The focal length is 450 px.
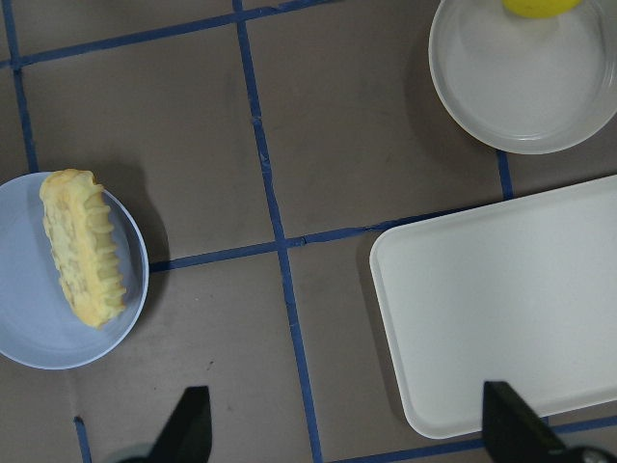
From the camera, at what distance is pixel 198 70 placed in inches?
18.29

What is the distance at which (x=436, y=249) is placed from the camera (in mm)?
459

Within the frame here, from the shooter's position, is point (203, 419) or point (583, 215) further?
point (583, 215)

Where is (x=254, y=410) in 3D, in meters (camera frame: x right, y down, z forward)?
(-0.059, 0.189, 0.473)

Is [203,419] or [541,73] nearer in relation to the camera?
[203,419]

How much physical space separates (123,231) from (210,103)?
0.160m

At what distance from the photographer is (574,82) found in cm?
44.4

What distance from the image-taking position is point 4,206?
0.462 meters

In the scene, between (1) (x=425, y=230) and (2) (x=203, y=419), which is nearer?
(2) (x=203, y=419)

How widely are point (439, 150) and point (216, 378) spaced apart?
0.331 meters

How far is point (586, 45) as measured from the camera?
1.453ft

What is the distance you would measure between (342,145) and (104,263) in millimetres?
259

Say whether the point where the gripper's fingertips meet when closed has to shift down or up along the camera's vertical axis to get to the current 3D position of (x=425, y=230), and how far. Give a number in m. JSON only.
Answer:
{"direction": "up", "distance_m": 0.059}

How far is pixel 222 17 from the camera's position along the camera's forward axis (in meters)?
0.463

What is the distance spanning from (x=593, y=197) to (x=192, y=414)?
1.518 ft

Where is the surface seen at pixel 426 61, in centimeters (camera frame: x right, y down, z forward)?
(11.8, -17.3, 45.6)

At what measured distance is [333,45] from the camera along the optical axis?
459 millimetres

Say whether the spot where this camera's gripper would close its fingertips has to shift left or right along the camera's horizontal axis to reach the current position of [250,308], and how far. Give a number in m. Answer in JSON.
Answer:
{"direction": "left", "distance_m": 0.075}

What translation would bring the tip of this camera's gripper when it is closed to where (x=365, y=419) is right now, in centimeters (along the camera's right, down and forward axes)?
(4.6, 13.9, 30.9)

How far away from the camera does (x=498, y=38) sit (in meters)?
0.447

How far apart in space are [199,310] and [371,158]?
240 mm

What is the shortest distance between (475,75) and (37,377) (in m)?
0.559

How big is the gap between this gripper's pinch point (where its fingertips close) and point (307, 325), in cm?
31.1

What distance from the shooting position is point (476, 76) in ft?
1.471

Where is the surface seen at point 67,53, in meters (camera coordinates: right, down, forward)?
(-0.256, -0.187, 0.469)
